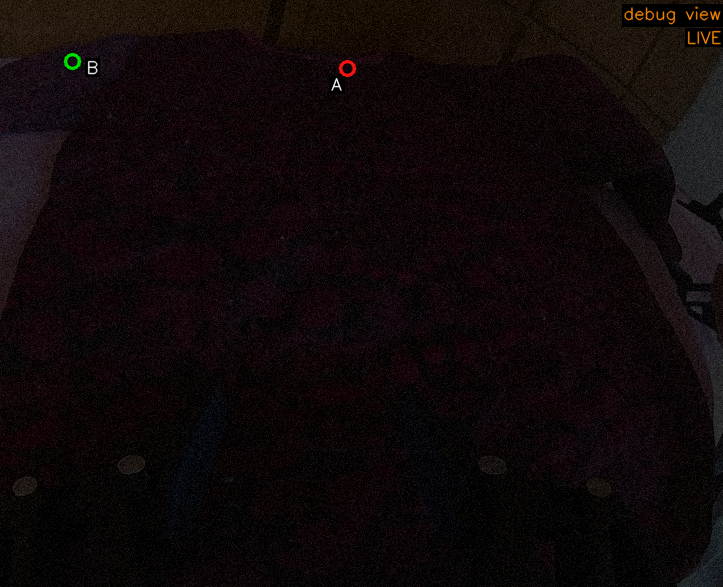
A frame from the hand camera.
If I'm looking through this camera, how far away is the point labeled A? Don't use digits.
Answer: Thirty centimetres.
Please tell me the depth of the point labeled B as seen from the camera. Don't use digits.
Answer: Nineteen centimetres.
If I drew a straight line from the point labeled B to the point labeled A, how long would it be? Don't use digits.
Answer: Twenty-four centimetres.
